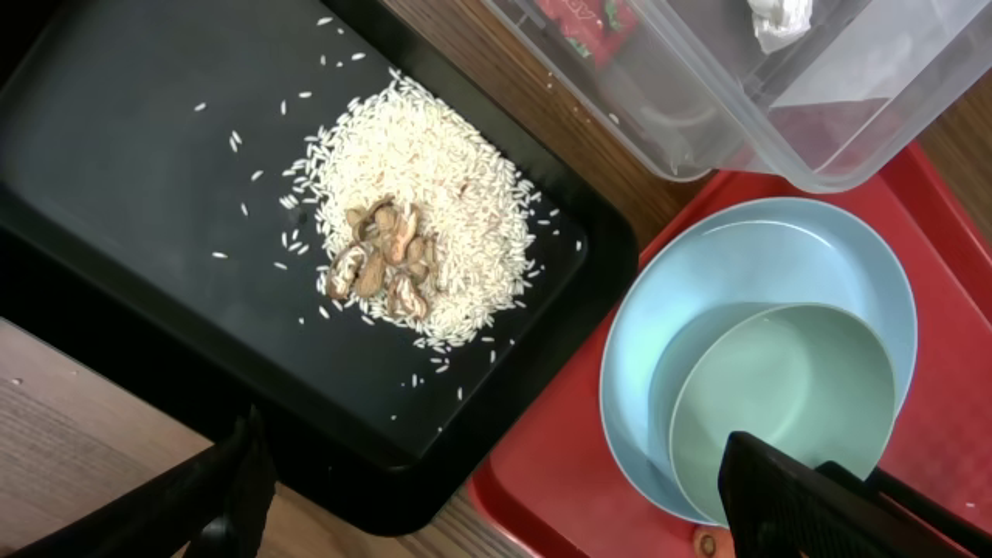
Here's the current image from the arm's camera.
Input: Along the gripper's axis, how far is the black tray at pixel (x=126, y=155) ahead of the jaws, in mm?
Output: 151 mm.
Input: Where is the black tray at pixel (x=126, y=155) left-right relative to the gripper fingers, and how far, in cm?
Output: 16.4 cm left.
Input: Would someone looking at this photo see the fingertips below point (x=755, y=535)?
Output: No.
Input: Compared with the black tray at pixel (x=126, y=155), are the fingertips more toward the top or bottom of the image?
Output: Bottom.
